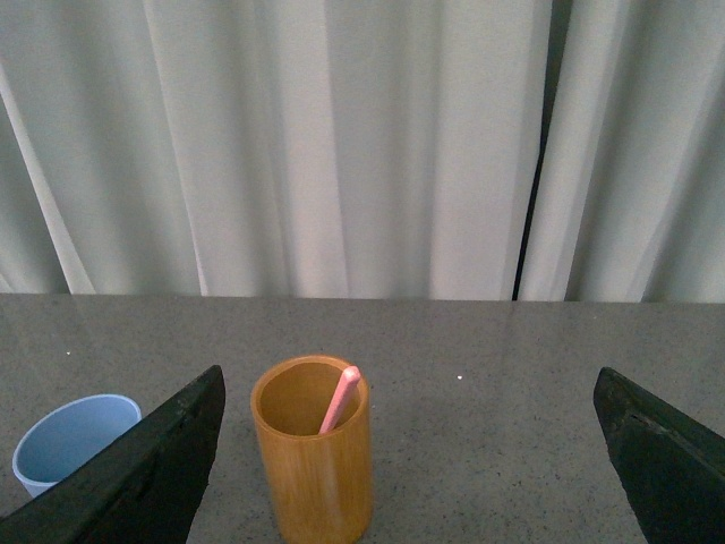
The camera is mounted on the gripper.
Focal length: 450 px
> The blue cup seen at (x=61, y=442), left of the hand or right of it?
left
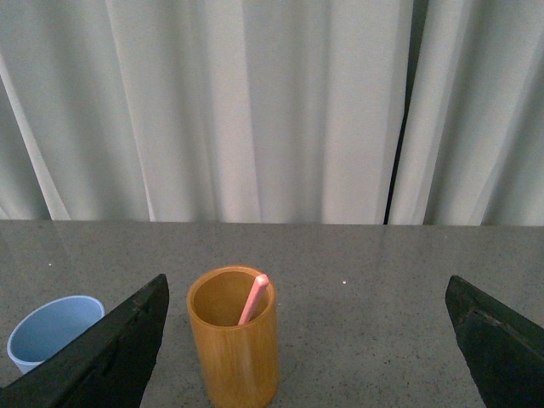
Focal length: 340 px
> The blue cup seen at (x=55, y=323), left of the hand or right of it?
left
